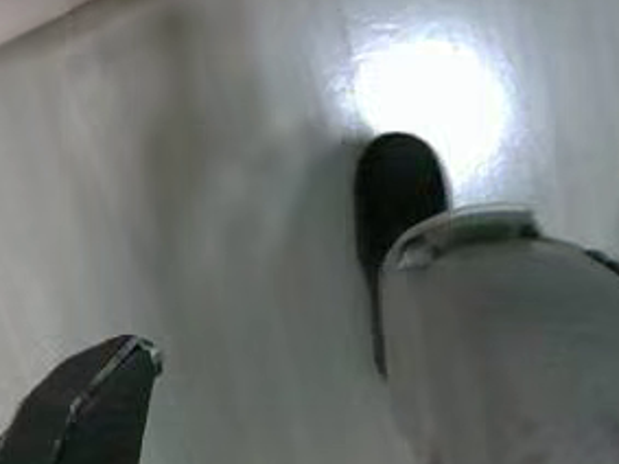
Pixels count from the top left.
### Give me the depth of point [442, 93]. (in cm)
63.3 cm

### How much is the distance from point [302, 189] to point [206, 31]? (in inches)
5.1 in

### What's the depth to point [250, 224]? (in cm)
65.7 cm

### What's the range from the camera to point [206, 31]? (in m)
0.627 m

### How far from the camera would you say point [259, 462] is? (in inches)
27.0 in

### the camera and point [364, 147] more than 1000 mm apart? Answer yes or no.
No

